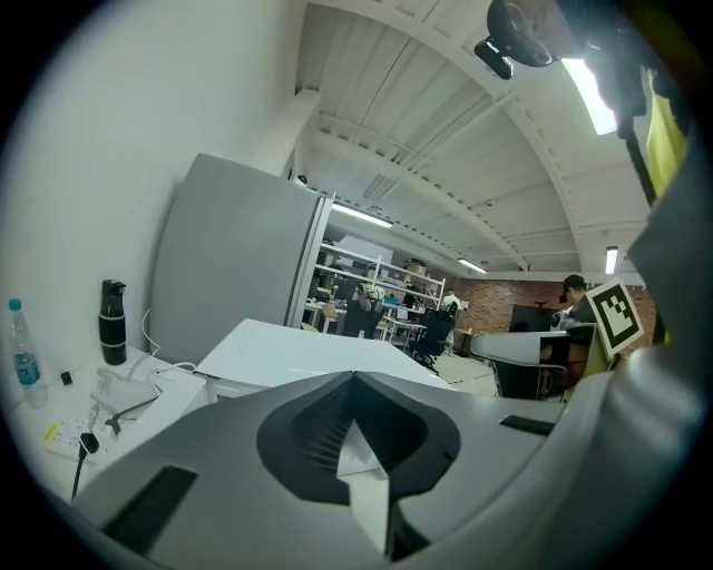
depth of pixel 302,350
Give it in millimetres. Its depth is about 329 millimetres.
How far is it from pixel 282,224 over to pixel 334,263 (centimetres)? roughly 309 centimetres
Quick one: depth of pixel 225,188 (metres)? Somewhere near 0.43 metres.
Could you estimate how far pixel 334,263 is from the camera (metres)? Its depth is about 3.60 metres.
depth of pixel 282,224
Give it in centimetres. About 53 centimetres from the camera.
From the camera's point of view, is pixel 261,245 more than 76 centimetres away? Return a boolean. False
